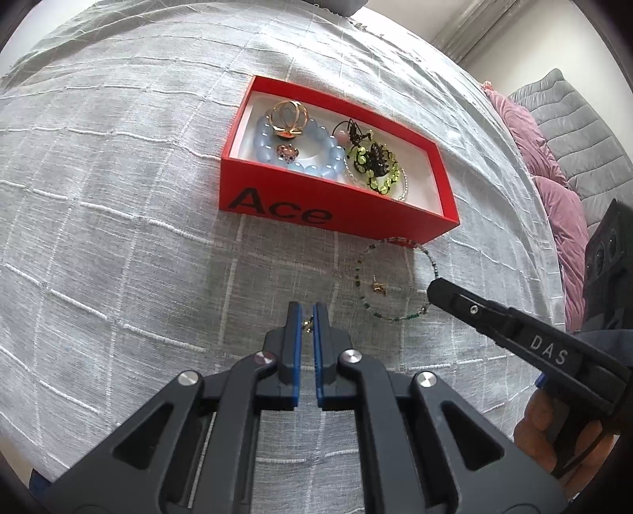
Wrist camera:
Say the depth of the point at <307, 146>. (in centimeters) 16.1 cm.
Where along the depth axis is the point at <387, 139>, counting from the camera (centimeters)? 19.4 cm.
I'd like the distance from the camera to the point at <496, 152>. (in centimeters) 49.0 cm.
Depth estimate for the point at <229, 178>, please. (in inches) 5.1 in.
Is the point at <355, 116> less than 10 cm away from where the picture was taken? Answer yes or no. No.
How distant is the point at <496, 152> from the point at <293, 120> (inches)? 26.0 in.
